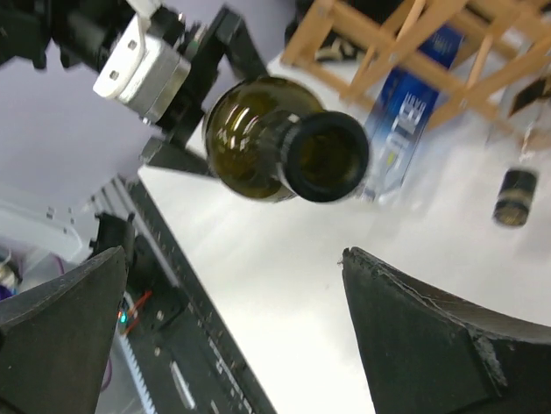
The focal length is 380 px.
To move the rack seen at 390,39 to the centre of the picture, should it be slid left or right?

Left.

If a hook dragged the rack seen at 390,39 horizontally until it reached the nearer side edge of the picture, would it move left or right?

Right.

